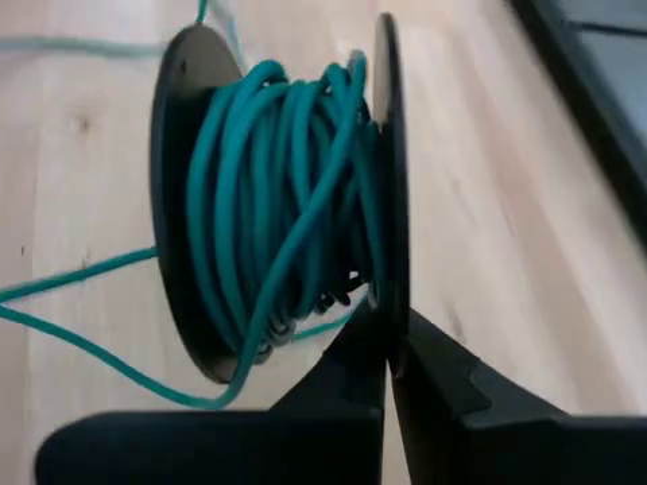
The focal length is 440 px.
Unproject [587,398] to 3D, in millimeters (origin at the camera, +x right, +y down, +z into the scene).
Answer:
(109, 64, 172)

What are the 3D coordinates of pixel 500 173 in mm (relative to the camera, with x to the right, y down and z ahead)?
(91, -36, 218)

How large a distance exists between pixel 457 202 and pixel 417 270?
44 millimetres

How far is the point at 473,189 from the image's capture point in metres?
0.21

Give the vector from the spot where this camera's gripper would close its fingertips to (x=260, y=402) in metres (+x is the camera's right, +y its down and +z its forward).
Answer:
(-0.037, 0.034, 0.038)

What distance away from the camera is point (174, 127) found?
0.264 feet

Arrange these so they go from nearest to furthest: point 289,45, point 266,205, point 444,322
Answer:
point 266,205
point 444,322
point 289,45

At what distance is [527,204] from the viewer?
0.21 meters

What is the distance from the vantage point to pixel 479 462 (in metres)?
0.05

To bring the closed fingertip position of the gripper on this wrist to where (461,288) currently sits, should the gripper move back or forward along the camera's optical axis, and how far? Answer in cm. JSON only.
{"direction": "forward", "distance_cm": 7.4}

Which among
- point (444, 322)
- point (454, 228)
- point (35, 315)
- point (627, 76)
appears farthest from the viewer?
point (627, 76)

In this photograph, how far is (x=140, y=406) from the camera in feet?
0.45

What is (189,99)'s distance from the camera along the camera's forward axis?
8.5cm

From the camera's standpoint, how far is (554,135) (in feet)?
0.80

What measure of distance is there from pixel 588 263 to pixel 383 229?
0.17m

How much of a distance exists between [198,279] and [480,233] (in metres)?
0.15

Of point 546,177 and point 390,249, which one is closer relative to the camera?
point 390,249

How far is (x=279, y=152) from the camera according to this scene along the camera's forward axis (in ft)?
0.28

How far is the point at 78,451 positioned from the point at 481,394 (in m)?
0.05

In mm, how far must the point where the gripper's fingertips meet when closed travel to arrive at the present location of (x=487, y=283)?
96

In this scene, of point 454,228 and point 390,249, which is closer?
point 390,249

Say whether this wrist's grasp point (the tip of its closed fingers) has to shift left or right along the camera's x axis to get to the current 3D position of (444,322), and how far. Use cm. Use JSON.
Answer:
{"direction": "right", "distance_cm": 3.2}

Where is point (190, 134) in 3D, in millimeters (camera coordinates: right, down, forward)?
(-25, -21, 85)

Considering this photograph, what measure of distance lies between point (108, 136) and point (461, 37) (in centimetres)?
21.0

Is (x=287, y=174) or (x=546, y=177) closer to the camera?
(x=287, y=174)

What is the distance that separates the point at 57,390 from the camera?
5.26 inches

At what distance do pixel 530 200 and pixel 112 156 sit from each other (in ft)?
0.63
